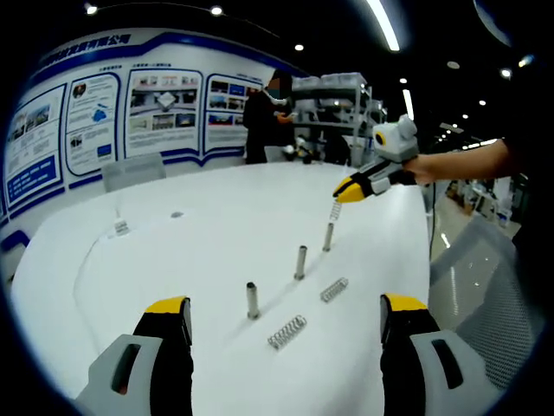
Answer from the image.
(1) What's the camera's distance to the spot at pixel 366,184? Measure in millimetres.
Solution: That's 281 millimetres.
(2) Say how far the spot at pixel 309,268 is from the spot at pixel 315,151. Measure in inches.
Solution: I get 90.3 inches.
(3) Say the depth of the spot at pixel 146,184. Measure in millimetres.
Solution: The spot at pixel 146,184 sits about 768 millimetres away.
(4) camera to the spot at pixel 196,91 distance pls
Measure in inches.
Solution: It's about 66.3 inches away.
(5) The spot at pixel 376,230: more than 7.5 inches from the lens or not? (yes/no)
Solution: Yes.
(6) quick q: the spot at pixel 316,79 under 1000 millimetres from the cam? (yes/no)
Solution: No.
